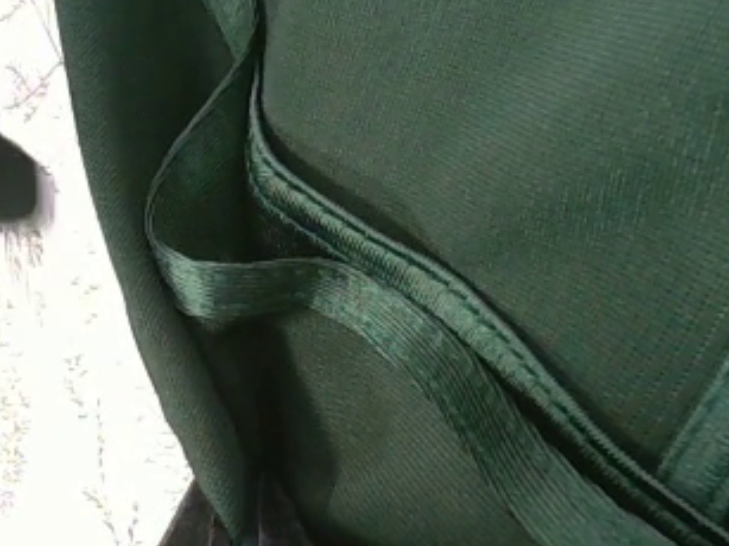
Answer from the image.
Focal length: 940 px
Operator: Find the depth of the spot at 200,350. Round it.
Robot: Somewhere near 13cm.
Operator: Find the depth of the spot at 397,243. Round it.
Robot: Somewhere near 12cm.
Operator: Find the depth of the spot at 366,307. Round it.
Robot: Somewhere near 12cm.
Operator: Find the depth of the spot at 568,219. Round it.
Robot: Somewhere near 11cm.
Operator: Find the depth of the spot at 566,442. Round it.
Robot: Somewhere near 10cm.
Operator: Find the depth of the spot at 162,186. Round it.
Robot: Somewhere near 14cm.
